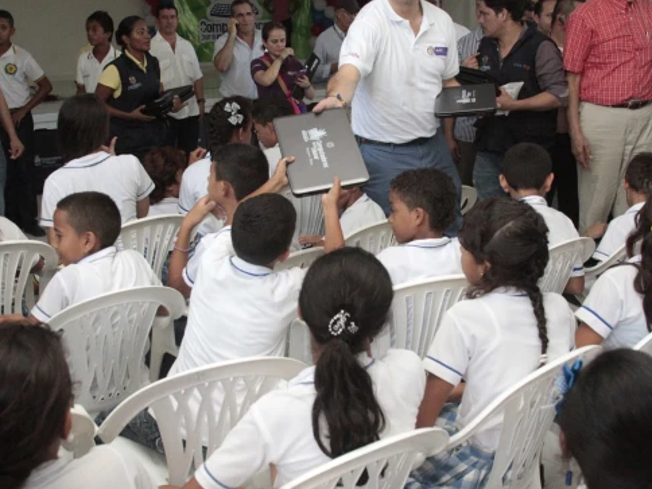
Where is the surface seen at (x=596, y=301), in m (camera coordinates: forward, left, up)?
(2.21, -0.72, -0.15)

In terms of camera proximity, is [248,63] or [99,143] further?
[248,63]

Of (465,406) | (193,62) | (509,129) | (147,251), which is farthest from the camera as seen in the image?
(193,62)

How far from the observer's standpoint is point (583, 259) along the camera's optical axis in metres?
2.90

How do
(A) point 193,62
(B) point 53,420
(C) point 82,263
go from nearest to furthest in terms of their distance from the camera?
1. (B) point 53,420
2. (C) point 82,263
3. (A) point 193,62

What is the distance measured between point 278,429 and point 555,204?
3.95 metres

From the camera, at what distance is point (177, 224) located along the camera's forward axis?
3.25 meters

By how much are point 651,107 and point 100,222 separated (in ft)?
9.56

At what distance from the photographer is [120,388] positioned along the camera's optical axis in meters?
2.41

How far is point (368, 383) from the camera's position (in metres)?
1.53

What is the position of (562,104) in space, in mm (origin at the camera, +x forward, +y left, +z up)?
(4388, -1240, 734)

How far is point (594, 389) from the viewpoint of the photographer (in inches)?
46.0

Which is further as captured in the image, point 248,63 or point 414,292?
point 248,63

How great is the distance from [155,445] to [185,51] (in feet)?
15.4

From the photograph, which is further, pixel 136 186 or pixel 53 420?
pixel 136 186

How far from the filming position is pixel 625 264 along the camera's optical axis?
223 centimetres

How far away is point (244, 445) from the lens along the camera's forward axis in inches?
58.7

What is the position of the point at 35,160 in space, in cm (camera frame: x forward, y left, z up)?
(685, 237, 68)

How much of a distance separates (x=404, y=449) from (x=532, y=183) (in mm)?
1790

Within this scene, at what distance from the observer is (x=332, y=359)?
1.49m

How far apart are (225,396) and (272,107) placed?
2.40 meters

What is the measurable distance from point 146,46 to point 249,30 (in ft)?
3.96

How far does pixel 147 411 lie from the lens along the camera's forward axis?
210cm
